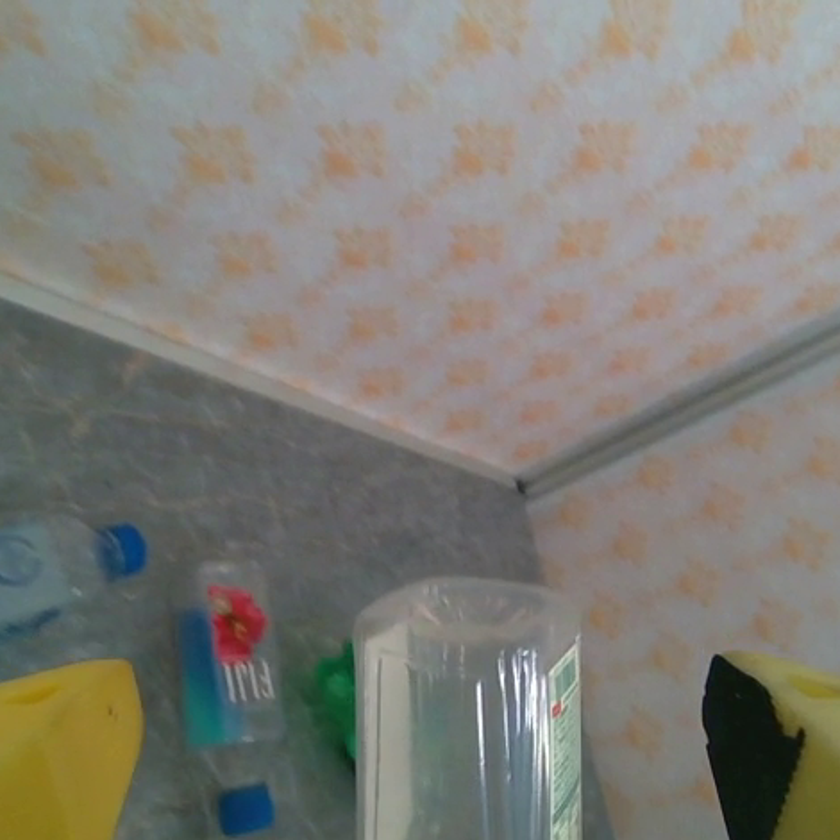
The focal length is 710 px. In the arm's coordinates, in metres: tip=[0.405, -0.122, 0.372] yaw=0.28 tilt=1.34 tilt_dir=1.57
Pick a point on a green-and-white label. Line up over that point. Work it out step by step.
Green-and-white label: pixel (567, 671)
Where the gripper would land: left of the image
Offset right in the image ≈ 0.101 m
Offset up in the image ≈ 0.047 m
Image right, in the arm's axes = (cos(yaw), sin(yaw)) = (cos(0.28), sin(0.28)) = (0.961, 0.276)
Image up, in the arm's axes = (-sin(yaw), cos(yaw)) = (-0.276, 0.961)
Move = offset right × image right + offset up × image up = 0.101 × (0.961, 0.276) + 0.047 × (-0.276, 0.961) = (0.084, 0.073) m
Goal = tip + move = (0.405, -0.122) + (0.084, 0.073) = (0.489, -0.049) m
Length of the move = √(0.084² + 0.073²) = 0.111 m
Already lined up (within 0.02 m)? 0.111 ≥ 0.02, so no
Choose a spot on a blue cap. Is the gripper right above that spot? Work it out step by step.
Blue cap: pixel (245, 808)
Where the gripper would land: left of the image
Offset right in the image ≈ 0.206 m
Offset up in the image ≈ 0.082 m
Image right, in the arm's axes = (cos(yaw), sin(yaw)) = (cos(0.28), sin(0.28)) = (0.961, 0.276)
Image up, in the arm's axes = (-sin(yaw), cos(yaw)) = (-0.276, 0.961)
Move = offset right × image right + offset up × image up = 0.206 × (0.961, 0.276) + 0.082 × (-0.276, 0.961) = (0.175, 0.136) m
Goal = tip + move = (0.405, -0.122) + (0.175, 0.136) = (0.580, 0.014) m
Length of the move = √(0.175² + 0.136²) = 0.222 m
Lined up (within 0.02 m)? 0.222 ≥ 0.02, so no
